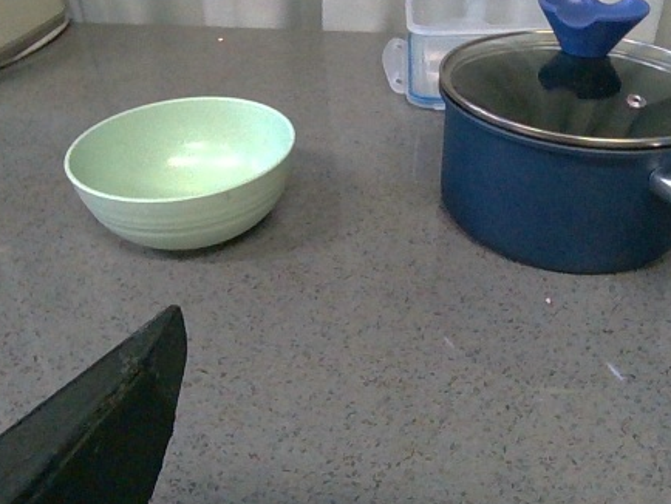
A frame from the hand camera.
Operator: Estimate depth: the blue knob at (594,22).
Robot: 33.1 centimeters
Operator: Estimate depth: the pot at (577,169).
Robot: 30.9 centimeters
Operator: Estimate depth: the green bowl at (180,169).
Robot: 42.3 centimeters
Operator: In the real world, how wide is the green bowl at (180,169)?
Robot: 11.4 centimeters
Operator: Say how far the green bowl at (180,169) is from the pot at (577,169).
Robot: 26.2 centimeters
